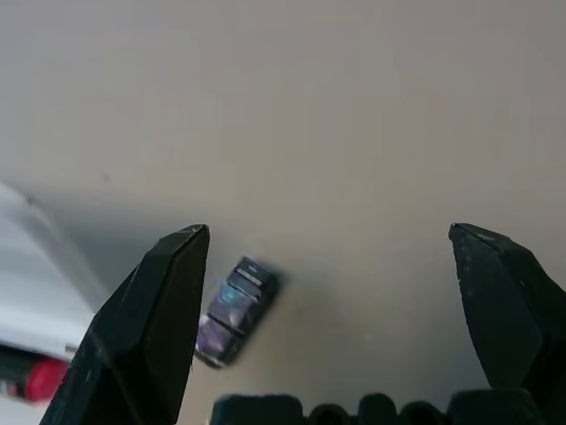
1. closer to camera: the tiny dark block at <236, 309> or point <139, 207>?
The tiny dark block at <236, 309>
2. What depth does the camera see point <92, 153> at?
22.7 cm
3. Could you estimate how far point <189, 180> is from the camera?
21.2 cm
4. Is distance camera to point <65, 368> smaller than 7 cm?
No
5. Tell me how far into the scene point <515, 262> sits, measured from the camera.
9.2 cm
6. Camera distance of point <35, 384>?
16.2 cm
